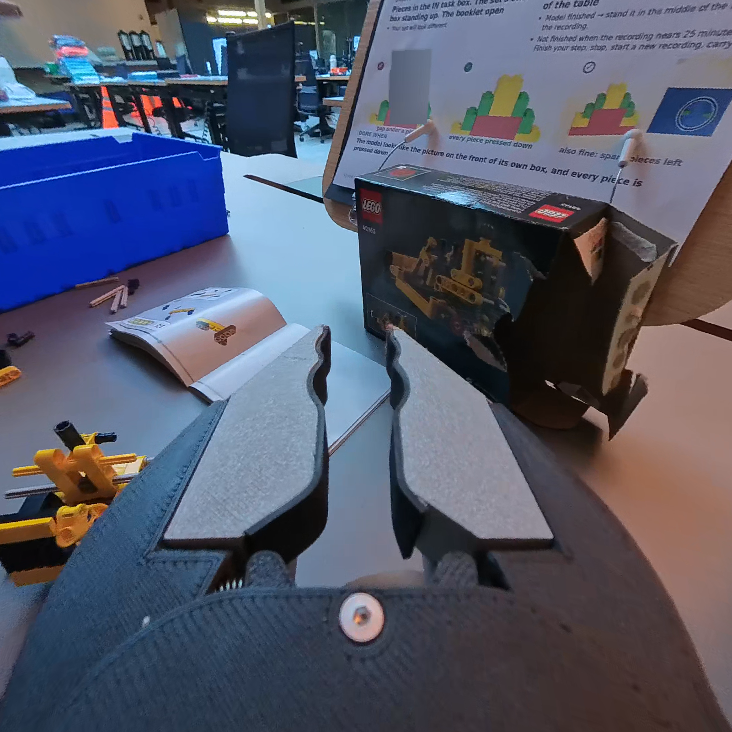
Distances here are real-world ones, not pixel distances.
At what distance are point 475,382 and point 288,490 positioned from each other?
0.653ft

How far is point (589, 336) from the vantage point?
19.4 cm

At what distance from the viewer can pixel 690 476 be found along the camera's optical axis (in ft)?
0.678

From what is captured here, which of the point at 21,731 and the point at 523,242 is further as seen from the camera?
the point at 523,242

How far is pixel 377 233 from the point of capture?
0.817 feet

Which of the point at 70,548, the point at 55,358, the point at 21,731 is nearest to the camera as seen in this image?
the point at 21,731

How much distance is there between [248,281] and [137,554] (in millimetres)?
363

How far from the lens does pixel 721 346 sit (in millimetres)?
298

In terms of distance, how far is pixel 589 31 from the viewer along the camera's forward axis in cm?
23.4

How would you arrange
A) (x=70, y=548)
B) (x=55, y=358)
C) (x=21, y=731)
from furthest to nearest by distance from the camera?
(x=55, y=358), (x=70, y=548), (x=21, y=731)

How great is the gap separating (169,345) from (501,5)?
1.117 feet

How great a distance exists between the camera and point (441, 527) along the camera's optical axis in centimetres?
6.7

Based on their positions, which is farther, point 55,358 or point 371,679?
point 55,358

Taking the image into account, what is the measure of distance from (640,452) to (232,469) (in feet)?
0.785

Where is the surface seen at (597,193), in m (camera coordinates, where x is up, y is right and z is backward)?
(0.110, 0.147, -0.238)

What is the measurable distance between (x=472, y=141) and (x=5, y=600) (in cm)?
38.4

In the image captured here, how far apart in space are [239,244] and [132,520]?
0.458 meters

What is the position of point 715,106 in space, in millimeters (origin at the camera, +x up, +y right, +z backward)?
(142, 190, -204)

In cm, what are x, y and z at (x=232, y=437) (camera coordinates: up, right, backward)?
(-1.6, -3.0, -8.3)

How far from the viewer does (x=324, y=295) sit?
1.202 feet

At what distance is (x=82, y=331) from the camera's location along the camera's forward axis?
319 millimetres

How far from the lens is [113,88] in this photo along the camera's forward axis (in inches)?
188.14
